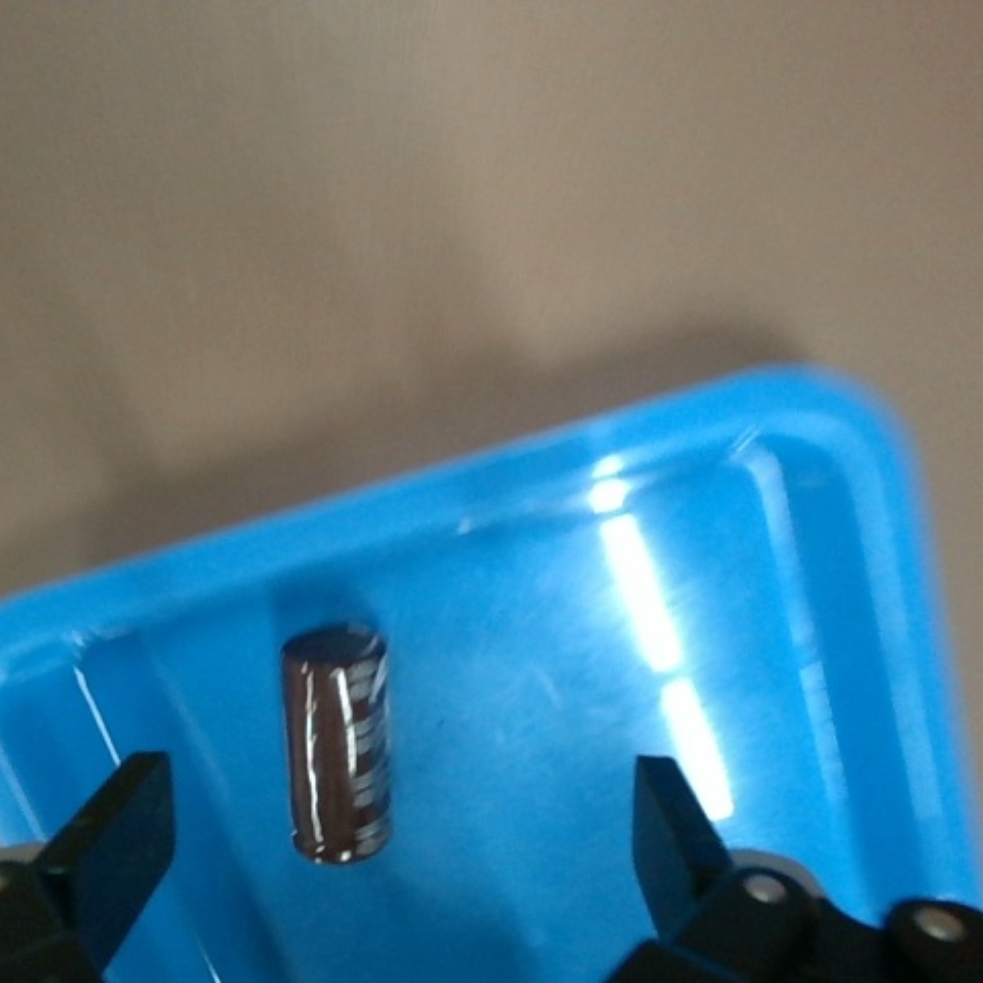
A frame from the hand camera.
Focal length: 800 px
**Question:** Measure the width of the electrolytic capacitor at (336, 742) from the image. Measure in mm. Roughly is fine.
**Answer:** The breadth of the electrolytic capacitor at (336, 742) is about 28 mm.

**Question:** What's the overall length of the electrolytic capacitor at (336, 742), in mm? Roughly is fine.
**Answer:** The real-world length of the electrolytic capacitor at (336, 742) comes to approximately 68 mm.

